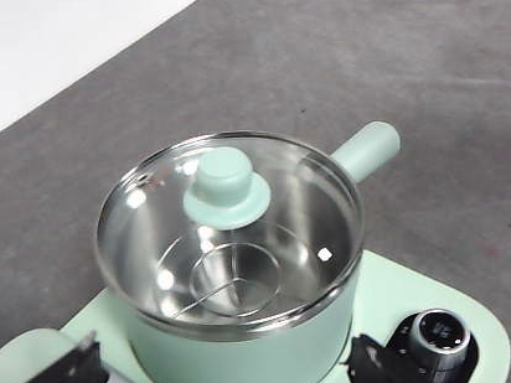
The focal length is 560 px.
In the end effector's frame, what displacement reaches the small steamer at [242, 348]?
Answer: Right by 7 mm / down by 92 mm / forward by 142 mm.
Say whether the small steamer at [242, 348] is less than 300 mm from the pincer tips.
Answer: Yes.
